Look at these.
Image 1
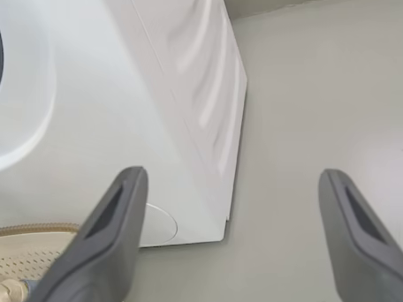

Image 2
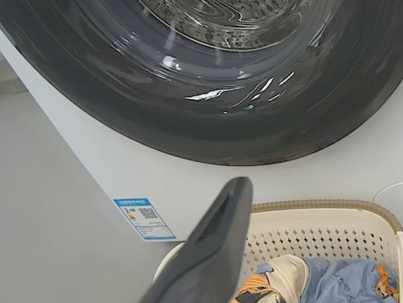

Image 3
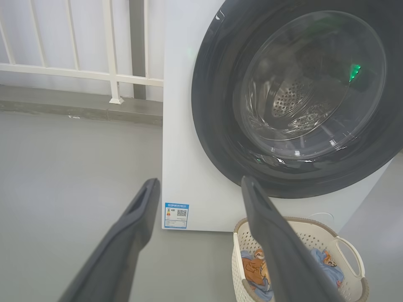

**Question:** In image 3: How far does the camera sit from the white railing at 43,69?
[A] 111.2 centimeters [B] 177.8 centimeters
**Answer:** [A] 111.2 centimeters

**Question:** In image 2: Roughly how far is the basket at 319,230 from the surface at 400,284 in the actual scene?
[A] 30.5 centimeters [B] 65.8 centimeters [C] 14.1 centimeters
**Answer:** [C] 14.1 centimeters

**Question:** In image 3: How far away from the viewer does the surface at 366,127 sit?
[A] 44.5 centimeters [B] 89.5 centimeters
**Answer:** [A] 44.5 centimeters

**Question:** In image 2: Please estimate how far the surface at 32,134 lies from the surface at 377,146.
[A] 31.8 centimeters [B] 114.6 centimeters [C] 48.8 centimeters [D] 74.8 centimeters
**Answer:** [B] 114.6 centimeters

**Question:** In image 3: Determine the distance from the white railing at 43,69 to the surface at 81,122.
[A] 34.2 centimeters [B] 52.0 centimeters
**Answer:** [A] 34.2 centimeters

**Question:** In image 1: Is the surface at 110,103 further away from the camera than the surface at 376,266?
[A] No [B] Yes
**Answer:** [B] Yes

